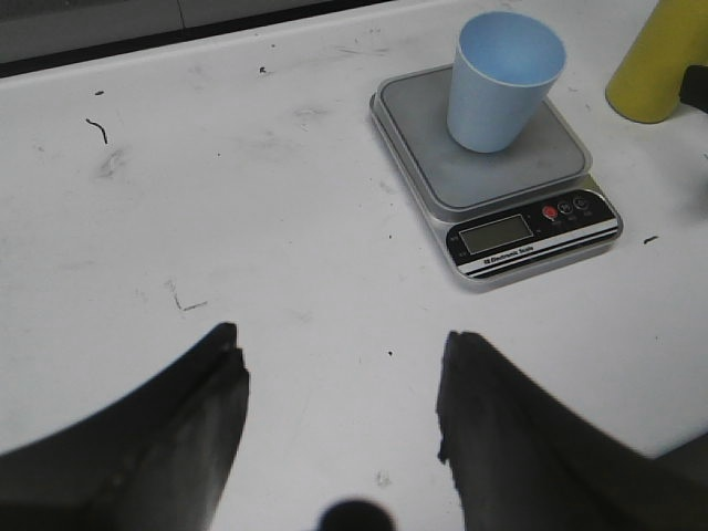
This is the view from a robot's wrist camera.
Work out whether the spot at (392, 490) or the spot at (665, 126) is the more distant one.
A) the spot at (665, 126)
B) the spot at (392, 490)
A
Compare the depth of the spot at (462, 292) and the spot at (334, 427); which is closer to the camera?
A) the spot at (334, 427)
B) the spot at (462, 292)
A
Distance between the spot at (334, 427) and the spot at (1, 382) please
A) 0.104 m
B) 0.217 m
C) 0.452 m
B
From the spot at (392, 490), how far is the spot at (665, 126)?
A) 0.260 m
B) 0.163 m
C) 0.416 m
C
